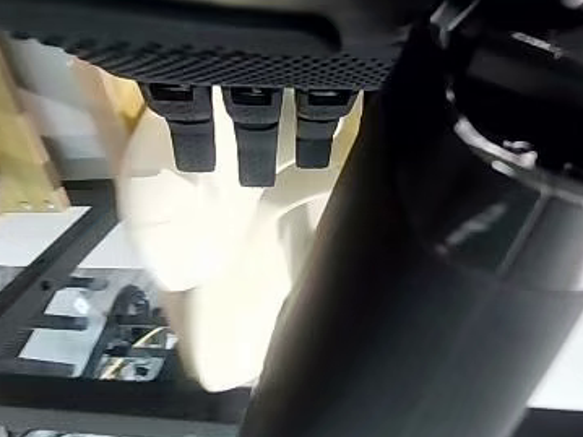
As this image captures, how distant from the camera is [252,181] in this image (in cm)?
18.0

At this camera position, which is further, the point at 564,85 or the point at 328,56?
the point at 328,56

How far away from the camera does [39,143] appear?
53.5 cm

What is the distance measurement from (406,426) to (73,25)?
0.204ft

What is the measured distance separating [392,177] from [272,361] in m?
0.03

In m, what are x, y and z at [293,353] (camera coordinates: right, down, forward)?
(0.000, 0.016, 0.060)

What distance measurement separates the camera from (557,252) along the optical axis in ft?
0.14

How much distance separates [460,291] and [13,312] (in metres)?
0.43

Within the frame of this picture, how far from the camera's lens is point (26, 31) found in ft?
0.21

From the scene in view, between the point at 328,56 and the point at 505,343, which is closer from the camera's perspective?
the point at 505,343

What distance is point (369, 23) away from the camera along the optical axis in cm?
5.9

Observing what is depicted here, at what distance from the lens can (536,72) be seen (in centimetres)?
4.7

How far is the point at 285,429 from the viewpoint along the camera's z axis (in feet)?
0.21

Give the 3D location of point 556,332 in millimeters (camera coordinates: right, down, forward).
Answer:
(27, 11, 50)

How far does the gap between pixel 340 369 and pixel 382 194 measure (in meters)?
0.02

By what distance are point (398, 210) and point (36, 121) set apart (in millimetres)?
573

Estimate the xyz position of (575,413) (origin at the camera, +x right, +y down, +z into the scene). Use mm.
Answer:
(151, 103, 264)

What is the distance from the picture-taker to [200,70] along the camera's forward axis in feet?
0.26

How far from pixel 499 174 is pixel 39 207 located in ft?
2.03

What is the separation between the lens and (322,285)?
0.182 ft
